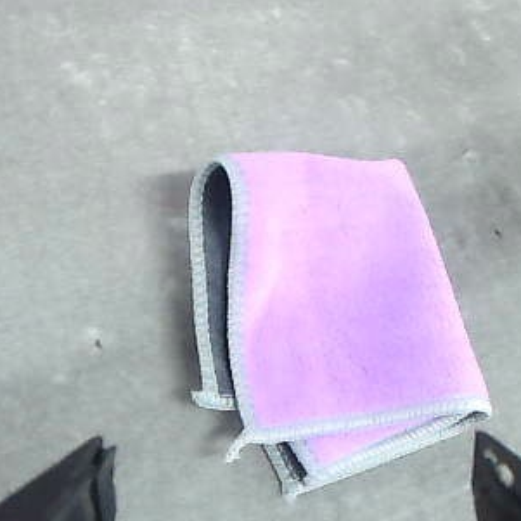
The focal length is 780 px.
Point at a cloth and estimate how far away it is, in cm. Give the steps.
Position in the image: (324, 312)
Opposite edges: (255, 153), (366, 470)
Apparent size = √((366 − 255)² + (470 − 153)²) = 336 px
True size ≈ 14.4 cm
Distance = focal length × true size / apparent size = 780 × 14.4 / 336 = 33.4 cm
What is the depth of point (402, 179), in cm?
38.5
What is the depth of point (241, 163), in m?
0.33
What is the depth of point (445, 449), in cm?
35.7
